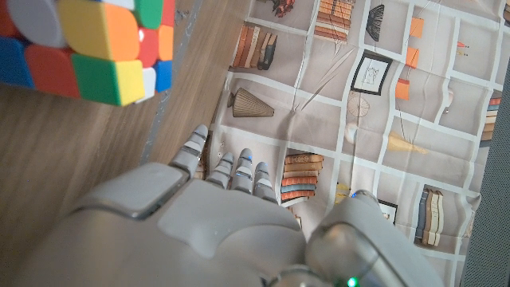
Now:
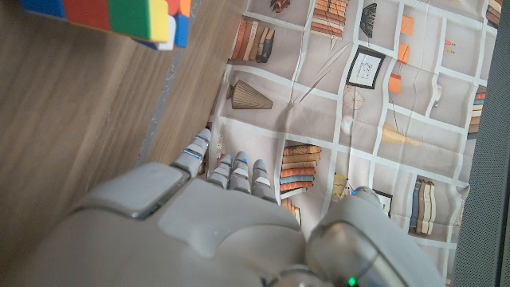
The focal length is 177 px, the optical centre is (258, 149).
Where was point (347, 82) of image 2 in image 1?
[352, 88]
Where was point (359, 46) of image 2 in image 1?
[365, 50]
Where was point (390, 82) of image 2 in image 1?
[398, 88]
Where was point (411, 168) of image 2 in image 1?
[418, 177]
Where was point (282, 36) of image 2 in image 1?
[284, 41]
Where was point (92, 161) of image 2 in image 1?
[83, 196]
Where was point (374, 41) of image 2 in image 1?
[381, 44]
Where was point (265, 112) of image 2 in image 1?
[267, 119]
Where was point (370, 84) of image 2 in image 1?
[376, 89]
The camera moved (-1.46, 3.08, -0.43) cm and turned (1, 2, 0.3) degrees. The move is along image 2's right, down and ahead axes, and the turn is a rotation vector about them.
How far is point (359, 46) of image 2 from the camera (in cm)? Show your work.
Same point in image 1: (365, 50)
Lens distortion: small, but non-square pixels can throw off triangulation
Depth by eye ≈ 54.8 cm
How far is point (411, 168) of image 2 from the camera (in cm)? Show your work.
Same point in image 1: (418, 177)
Lens distortion: small
With the camera's turn undone = (418, 177) rotated by (-1, -2, -0.3) degrees = (408, 178)
Parallax in y = 178 - 168 = 10 px
Pixels from centre = 178 - 149 = 29 px
Depth = (focal length × move down - pixels from centre × move ahead) / parallax = (177 × 3.08 - 29 × (-0.43)) / 10 = (545.16 - (-12.47)) / 10 = 557.63 / 10 = 55.8 cm
